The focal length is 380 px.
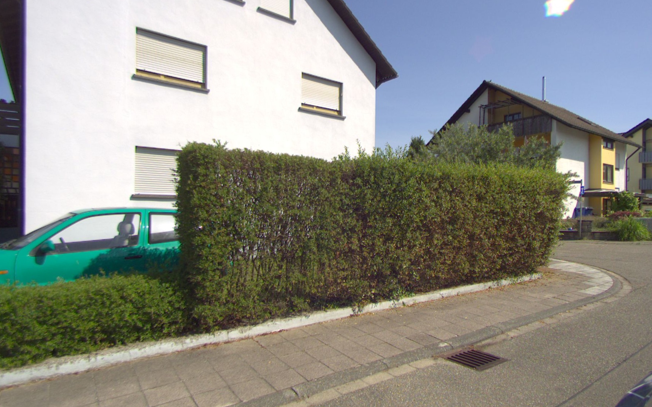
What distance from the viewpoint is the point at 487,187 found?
21.7 feet

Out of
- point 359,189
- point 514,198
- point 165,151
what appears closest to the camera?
point 359,189

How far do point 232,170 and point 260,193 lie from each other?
0.39 metres

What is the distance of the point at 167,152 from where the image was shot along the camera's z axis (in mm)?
9904

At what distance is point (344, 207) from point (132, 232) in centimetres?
290

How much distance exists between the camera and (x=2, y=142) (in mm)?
11536

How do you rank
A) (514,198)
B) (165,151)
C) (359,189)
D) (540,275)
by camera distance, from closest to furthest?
(359,189) → (514,198) → (540,275) → (165,151)

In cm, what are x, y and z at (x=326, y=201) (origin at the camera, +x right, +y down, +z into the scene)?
(0, -2, 473)

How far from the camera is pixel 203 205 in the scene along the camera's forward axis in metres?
3.97

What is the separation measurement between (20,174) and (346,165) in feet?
24.9

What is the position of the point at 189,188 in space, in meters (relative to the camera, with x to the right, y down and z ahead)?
(-1.42, -0.15, 3.97)

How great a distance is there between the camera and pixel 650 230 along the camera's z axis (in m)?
18.5

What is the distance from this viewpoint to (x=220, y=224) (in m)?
4.24

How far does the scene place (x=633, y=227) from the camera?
18697mm

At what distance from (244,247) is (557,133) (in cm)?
2621

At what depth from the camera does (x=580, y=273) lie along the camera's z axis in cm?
851

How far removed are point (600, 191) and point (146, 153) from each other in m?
28.3

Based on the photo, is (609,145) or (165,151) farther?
(609,145)

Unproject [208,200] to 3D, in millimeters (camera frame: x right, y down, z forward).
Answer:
(-1225, -26, 3988)

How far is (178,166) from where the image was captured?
4.15 m

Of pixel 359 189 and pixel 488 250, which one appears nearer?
pixel 359 189

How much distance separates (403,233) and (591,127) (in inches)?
1009
